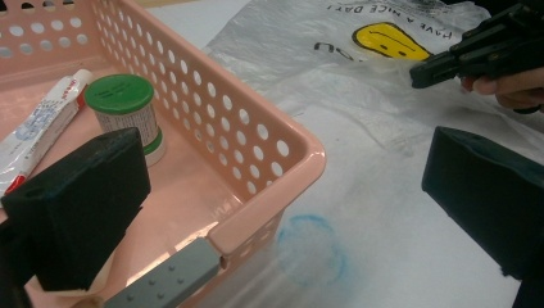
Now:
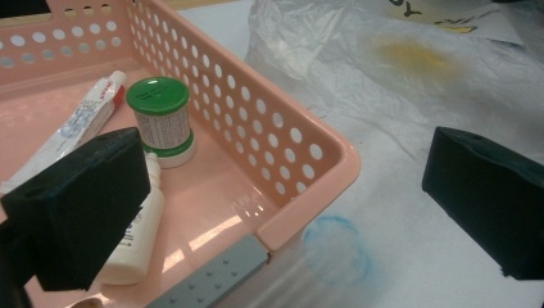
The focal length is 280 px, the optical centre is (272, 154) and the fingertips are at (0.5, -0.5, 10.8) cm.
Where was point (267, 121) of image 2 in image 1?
[234, 118]
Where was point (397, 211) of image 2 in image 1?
[373, 208]
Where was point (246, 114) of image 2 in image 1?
[214, 112]
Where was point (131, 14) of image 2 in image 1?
[96, 10]
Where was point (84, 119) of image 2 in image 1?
[43, 120]
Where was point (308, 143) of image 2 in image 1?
[274, 139]
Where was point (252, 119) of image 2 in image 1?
[219, 117]
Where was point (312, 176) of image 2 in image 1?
[280, 174]
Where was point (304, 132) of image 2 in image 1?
[270, 128]
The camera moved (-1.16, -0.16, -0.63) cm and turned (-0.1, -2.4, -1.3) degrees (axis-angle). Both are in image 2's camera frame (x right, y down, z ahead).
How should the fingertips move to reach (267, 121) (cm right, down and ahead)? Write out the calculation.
In image 1: (234, 118)
Lens distortion: small
Corrected for the turn = (234, 118) rotated by (0.1, 2.4, 1.3) degrees = (247, 117)
Disparity in x = 247 - 267 = -20 px
Pixels from centre = 247 - 272 = -25 px
Depth = (focal length * move right - pixels from centre * move ahead) / disparity = (280 * (-1.16) - (-25) * (-0.63)) / (-20) = (-324.8 - 15.75) / (-20) = -340.55 / (-20) = 17.0 cm
Right of the camera = (x - centre x) * depth / focal length = (267 - 272) * 17.0 / 280 = -0.3 cm
Down from the camera = (y - centre y) * depth / focal length = (121 - 154) * 17.0 / 280 = -2.0 cm
Offset = (right, down, depth) - fingertips = (-0.3, -2.0, 17.0) - (0.5, -0.5, 10.8) = (-0.8, -1.5, 6.2) cm
Between the fingers? no
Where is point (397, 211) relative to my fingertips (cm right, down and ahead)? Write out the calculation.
In image 1: (373, 208)
Lens distortion: small
Corrected for the turn = (373, 208) rotated by (0.1, 2.4, 1.3) degrees = (385, 211)
Disparity in x = 385 - 397 = -12 px
Pixels from centre = 385 - 272 = 113 px
Depth = (focal length * move right - pixels from centre * move ahead) / disparity = (280 * (-1.16) - 113 * (-0.63)) / (-12) = (-324.8 - (-71.19)) / (-12) = -253.61 / (-12) = 21.1 cm
Right of the camera = (x - centre x) * depth / focal length = (397 - 272) * 21.1 / 280 = 9.4 cm
Down from the camera = (y - centre y) * depth / focal length = (211 - 154) * 21.1 / 280 = 4.3 cm
Offset = (right, down, depth) - fingertips = (9.4, 4.3, 21.1) - (0.5, -0.5, 10.8) = (8.9, 4.8, 10.3) cm
Between the fingers? no
